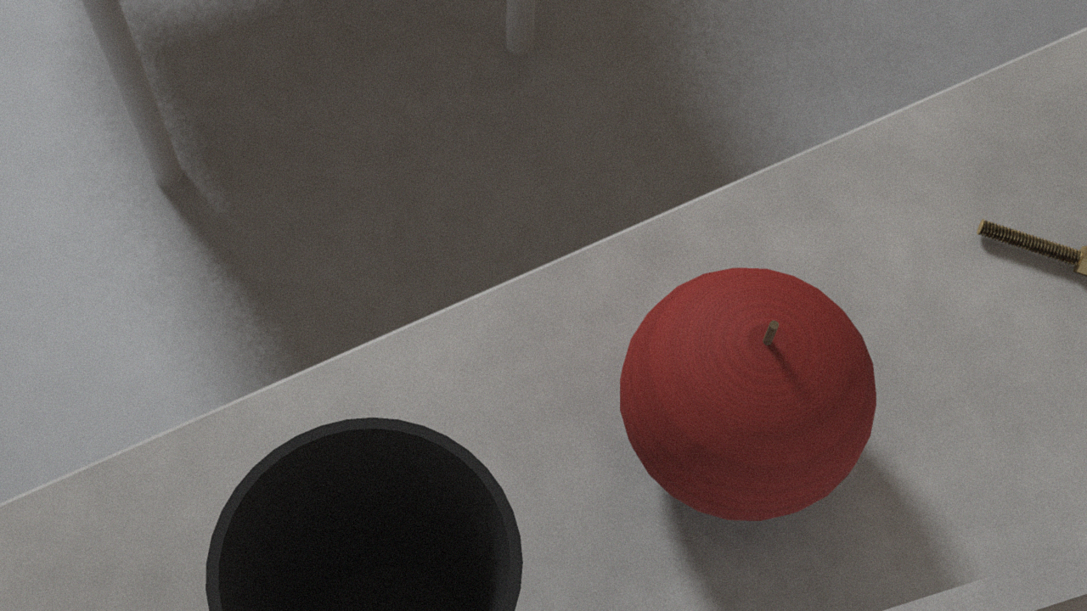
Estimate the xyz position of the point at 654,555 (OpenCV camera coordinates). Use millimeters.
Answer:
(34, 76, 406)

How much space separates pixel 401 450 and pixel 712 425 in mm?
85

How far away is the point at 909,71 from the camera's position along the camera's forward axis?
138.1 cm

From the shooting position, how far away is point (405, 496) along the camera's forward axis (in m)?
0.361

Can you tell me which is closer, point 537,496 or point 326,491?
point 326,491

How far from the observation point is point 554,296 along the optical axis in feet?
1.467

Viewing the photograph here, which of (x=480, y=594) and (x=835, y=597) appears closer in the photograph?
(x=480, y=594)

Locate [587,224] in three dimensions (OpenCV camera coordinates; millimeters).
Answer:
(42, -78, 1281)

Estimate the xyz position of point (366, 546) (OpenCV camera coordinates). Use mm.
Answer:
(-51, 70, 385)

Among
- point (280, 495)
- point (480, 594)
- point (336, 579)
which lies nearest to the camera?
point (280, 495)

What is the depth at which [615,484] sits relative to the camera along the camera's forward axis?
16.40 inches

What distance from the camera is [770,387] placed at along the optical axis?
359mm

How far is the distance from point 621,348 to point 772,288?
0.076 meters

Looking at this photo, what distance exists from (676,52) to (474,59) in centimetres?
21.0

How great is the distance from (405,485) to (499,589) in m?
0.042

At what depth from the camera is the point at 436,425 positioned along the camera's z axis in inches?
16.69

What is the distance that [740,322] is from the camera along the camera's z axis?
36.8cm

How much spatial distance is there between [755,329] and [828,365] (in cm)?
2.2

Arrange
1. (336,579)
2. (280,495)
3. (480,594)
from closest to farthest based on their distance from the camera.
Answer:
1. (280,495)
2. (480,594)
3. (336,579)

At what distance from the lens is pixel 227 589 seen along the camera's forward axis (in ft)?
1.047

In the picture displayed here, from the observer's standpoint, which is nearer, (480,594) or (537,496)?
(480,594)

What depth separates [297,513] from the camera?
351 millimetres

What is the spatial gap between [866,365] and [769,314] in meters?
0.033
